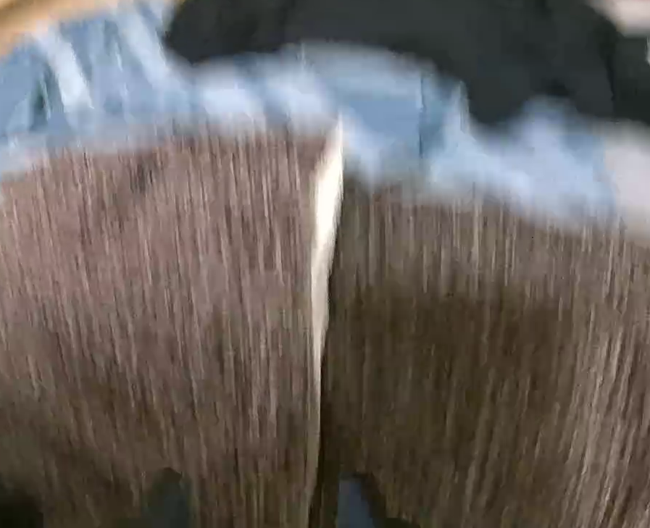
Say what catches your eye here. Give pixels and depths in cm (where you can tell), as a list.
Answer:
- sweater [546,364]: 18.2 cm
- pale folded band [325,262]
- dark navy garment [401,17]

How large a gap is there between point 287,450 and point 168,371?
0.06 m

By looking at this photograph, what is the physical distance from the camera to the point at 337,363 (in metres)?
0.19

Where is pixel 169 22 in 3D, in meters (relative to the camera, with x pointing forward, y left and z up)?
(0.323, 0.118, 0.212)

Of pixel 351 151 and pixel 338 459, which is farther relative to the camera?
pixel 351 151

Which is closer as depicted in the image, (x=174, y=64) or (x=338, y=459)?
(x=338, y=459)

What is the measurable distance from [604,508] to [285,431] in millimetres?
151

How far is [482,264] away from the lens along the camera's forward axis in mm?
206

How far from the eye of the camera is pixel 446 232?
21.4 cm

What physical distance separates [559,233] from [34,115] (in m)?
0.39

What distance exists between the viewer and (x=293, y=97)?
27.2cm

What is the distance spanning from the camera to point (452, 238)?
21.3cm

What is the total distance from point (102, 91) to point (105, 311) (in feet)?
0.68

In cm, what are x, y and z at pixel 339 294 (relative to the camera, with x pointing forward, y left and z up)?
(20.4, -0.7, -1.4)

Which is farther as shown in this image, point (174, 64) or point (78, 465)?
point (174, 64)

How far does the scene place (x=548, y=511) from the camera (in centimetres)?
15.2

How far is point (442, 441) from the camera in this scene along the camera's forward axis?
0.559 feet

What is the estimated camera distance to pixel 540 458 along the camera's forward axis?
0.16 m
